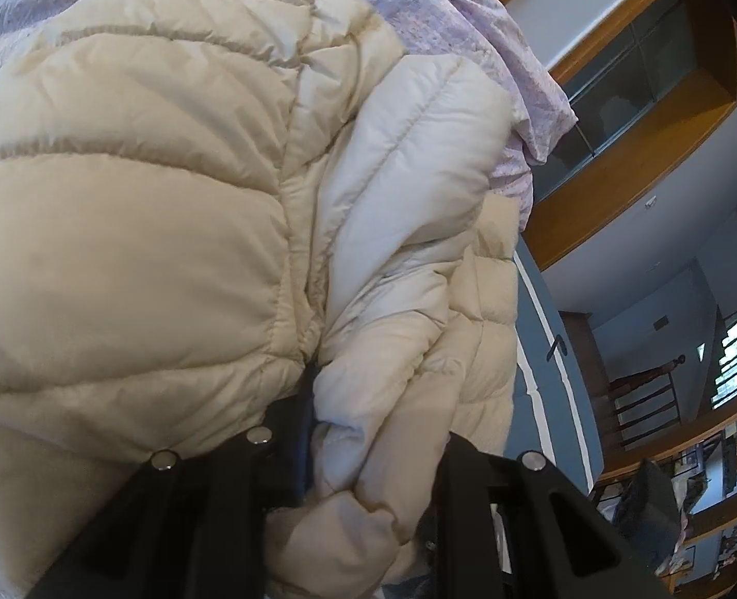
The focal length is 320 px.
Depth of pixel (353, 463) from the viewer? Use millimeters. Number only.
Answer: 72
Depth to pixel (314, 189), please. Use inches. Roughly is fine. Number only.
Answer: 4
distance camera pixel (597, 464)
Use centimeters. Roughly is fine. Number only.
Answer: 38
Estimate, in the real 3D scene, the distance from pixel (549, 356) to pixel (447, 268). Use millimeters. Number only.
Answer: 385
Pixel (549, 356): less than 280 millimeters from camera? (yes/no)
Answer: No
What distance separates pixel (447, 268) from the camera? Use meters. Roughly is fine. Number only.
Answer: 0.11
